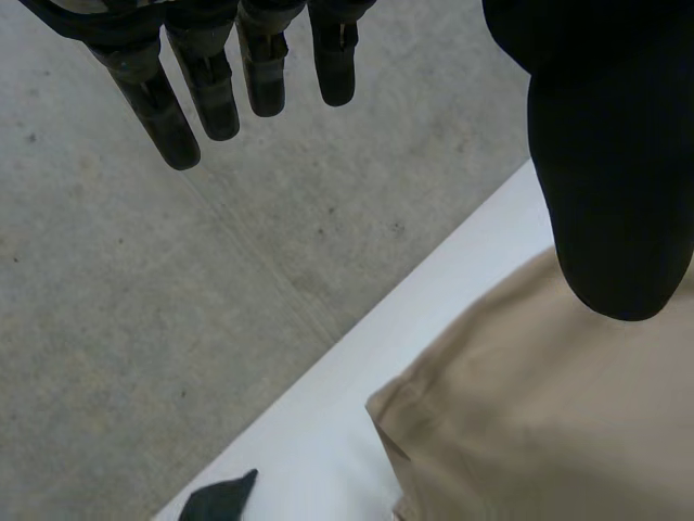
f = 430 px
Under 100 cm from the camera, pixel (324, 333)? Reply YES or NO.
YES
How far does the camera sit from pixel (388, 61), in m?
0.748 m.
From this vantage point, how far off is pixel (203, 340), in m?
I'd say 0.614 m.
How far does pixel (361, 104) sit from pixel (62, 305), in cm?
roughly 54.2 cm
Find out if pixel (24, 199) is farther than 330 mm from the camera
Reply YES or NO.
YES
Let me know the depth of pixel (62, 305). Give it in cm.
55.5 cm, roughly.
